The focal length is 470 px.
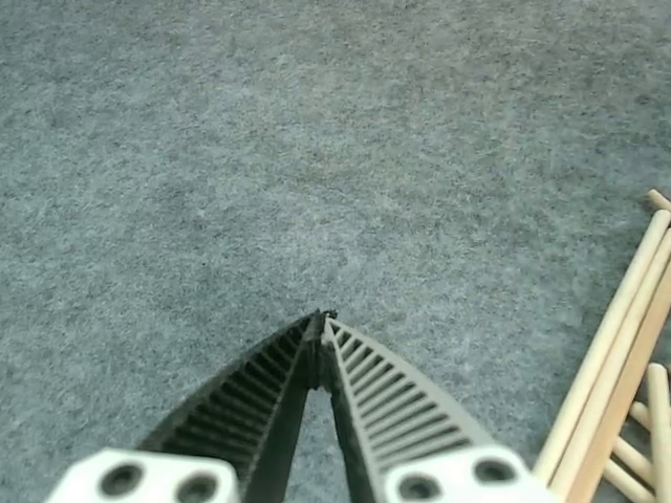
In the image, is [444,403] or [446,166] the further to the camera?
[446,166]

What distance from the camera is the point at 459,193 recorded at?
0.681 feet

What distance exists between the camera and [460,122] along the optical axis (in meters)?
0.23

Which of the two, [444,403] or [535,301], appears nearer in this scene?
[444,403]

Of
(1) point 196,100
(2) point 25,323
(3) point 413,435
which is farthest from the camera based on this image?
(1) point 196,100

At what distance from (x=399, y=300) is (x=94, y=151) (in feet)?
0.60

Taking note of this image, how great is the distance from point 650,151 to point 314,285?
15.6cm

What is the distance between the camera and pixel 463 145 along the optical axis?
221mm

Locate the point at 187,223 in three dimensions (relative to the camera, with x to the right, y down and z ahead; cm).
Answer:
(-7.0, -1.3, 22.1)

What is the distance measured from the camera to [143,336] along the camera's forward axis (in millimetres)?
194

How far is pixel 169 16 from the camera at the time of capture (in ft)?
1.02

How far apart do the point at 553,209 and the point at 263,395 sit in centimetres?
15.0

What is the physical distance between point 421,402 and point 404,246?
4.31 inches

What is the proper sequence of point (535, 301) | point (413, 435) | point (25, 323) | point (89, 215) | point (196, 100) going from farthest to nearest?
1. point (196, 100)
2. point (89, 215)
3. point (25, 323)
4. point (535, 301)
5. point (413, 435)

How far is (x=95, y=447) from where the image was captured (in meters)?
0.17

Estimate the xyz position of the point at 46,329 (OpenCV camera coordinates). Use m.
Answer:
(-0.124, 0.034, 0.202)

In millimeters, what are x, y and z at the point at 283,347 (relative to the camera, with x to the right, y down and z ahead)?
(-13, 25, 120)

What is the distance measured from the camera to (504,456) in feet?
0.26

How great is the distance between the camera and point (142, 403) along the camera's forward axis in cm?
18.0

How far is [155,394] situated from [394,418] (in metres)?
0.12

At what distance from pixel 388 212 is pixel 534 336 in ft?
0.25

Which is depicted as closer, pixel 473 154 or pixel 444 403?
pixel 444 403

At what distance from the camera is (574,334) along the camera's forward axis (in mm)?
170
